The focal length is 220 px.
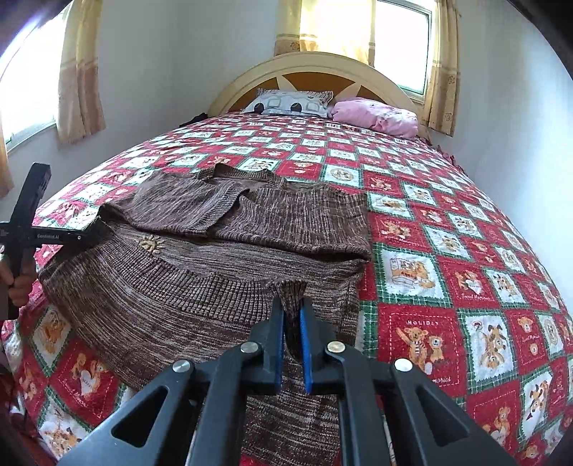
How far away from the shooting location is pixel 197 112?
5.684 ft

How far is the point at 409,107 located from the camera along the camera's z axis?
1289mm

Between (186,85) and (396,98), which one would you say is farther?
(186,85)

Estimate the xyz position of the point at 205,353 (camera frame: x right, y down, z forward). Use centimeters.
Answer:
(-6.2, 8.1, 14.4)

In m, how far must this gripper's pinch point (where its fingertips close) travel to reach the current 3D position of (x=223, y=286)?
0.089

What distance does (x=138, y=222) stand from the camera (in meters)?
0.283

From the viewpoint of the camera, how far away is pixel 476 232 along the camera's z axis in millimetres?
339

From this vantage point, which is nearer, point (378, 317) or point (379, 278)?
point (378, 317)

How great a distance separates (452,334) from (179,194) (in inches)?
17.37

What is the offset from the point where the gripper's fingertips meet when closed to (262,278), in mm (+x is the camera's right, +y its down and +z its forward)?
(-25, -6, 79)

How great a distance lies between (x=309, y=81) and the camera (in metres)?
1.394

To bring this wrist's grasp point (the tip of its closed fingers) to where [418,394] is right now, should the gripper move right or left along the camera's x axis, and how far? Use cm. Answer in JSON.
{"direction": "right", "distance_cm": 4.1}

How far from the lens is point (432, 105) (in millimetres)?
1200

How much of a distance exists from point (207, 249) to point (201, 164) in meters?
0.333

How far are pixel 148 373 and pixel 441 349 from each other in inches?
9.64

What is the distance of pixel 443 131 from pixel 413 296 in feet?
6.236

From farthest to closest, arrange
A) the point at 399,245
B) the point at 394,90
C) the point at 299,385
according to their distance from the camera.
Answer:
the point at 394,90
the point at 399,245
the point at 299,385

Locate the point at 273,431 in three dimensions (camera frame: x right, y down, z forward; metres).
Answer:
(-0.009, 0.113, 0.099)

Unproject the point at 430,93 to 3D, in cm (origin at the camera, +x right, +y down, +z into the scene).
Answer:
(114.4, -122.7, 116.7)

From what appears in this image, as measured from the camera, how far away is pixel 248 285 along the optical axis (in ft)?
0.647

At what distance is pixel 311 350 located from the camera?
0.243 ft

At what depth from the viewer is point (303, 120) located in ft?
3.772

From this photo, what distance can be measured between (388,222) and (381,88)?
1.624 meters

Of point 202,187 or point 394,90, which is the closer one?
point 202,187

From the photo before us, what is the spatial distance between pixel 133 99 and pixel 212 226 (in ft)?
6.209

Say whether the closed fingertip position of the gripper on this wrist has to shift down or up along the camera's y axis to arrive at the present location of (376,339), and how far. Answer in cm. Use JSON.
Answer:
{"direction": "down", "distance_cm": 4.1}

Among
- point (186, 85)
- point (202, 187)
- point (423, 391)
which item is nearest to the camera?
point (423, 391)
